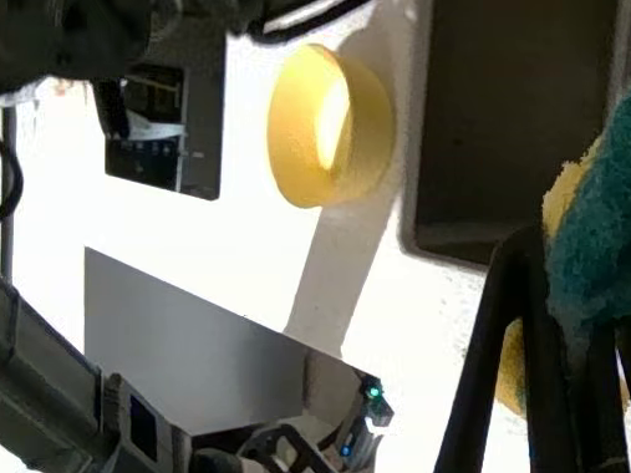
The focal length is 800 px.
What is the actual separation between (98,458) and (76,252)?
0.673 metres

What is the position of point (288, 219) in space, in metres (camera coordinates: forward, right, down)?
(0.732, -0.020, -0.014)

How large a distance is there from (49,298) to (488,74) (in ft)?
2.996

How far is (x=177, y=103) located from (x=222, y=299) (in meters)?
0.230

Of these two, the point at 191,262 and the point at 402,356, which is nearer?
the point at 402,356

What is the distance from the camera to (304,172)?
0.660 m

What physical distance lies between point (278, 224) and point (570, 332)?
648mm

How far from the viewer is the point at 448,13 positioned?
0.583 metres

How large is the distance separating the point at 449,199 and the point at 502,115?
80 millimetres

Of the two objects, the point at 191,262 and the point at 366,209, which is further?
the point at 191,262

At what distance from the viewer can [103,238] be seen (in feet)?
3.683

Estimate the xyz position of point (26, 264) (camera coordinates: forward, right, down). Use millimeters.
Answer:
(1413, -450, 48)

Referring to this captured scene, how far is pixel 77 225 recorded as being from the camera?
1.203m

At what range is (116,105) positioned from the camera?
1039 millimetres

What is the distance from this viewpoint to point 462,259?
21.85 inches

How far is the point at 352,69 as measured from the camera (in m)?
0.580

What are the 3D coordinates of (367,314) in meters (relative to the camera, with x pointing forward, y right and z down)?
(0.627, 0.042, 0.060)

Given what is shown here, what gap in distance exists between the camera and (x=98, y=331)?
132.6 cm

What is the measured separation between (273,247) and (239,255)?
6.3cm

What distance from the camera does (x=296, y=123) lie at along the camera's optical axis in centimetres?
66.8
